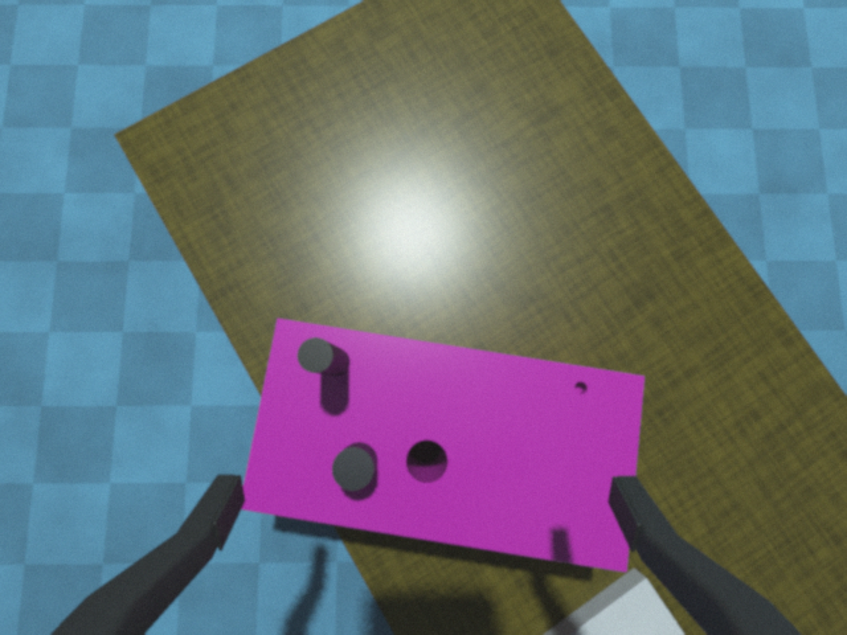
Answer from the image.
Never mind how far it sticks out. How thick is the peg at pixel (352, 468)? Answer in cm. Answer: 1.8 cm.
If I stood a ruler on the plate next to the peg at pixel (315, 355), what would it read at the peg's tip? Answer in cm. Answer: 4.7 cm.
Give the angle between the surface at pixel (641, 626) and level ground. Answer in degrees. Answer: 0 degrees.
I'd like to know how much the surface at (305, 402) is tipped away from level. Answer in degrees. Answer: 0 degrees.
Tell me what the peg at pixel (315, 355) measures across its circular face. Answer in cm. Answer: 1.3 cm.
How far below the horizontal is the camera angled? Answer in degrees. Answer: 82 degrees.
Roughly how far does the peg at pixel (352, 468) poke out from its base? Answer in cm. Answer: 2.1 cm.
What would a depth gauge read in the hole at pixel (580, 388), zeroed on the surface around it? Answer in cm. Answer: 0.7 cm.
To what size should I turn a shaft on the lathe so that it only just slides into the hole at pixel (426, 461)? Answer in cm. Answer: 1.9 cm.
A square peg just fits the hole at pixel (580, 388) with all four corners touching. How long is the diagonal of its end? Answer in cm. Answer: 0.6 cm.
